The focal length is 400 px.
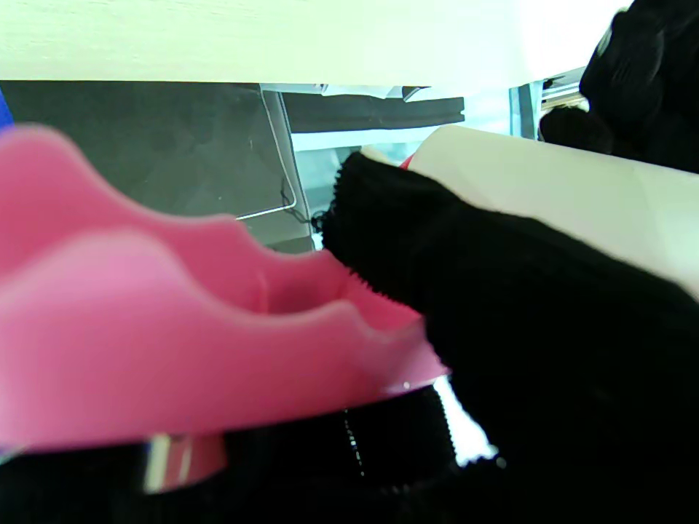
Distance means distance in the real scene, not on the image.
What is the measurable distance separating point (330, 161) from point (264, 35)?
31.7cm

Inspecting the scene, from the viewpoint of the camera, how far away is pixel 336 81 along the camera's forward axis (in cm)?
52.9

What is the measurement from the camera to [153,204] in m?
0.432

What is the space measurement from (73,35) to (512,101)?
90.6 centimetres

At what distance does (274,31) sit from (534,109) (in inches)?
31.30

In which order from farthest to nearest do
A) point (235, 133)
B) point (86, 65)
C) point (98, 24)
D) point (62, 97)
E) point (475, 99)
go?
point (475, 99) → point (235, 133) → point (62, 97) → point (86, 65) → point (98, 24)

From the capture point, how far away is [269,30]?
319 mm

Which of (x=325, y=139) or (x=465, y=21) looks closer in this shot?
(x=465, y=21)

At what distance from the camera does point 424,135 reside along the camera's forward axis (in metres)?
0.858

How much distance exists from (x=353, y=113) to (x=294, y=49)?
0.330 m

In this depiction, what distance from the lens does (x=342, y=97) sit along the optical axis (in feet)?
2.242

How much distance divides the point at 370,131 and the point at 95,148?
465 millimetres

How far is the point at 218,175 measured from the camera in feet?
1.612

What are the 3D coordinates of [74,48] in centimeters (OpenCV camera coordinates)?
(-19.2, -15.0, 26.8)

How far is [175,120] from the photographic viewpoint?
1.500 feet

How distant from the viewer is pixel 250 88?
0.541m

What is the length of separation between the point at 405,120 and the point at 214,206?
48.3cm

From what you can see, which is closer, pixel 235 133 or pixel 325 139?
pixel 235 133

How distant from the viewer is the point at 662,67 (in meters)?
0.162

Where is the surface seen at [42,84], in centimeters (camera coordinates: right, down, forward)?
(-29.5, -17.2, 36.7)

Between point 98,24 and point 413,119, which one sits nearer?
point 98,24

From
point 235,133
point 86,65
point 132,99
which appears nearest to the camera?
point 86,65

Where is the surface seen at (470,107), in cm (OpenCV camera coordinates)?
(28.3, -36.3, 95.5)
